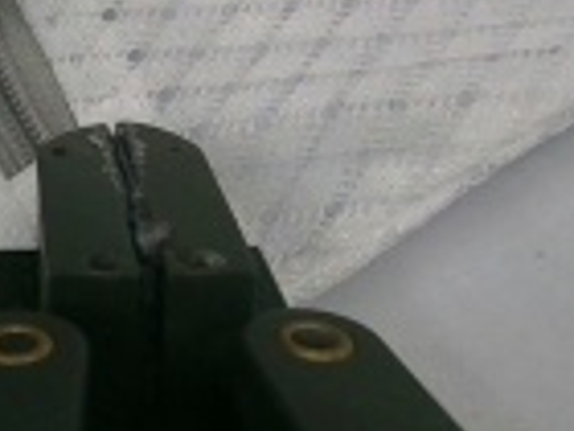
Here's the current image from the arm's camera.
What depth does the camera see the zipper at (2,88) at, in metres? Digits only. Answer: 0.121
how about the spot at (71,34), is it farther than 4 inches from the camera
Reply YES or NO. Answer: YES
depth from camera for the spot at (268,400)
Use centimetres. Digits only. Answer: 6.7
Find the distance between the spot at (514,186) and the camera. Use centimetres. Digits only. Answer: 12.1
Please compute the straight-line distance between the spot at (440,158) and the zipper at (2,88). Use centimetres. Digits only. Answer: 6.0
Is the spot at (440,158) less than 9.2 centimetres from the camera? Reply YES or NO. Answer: NO
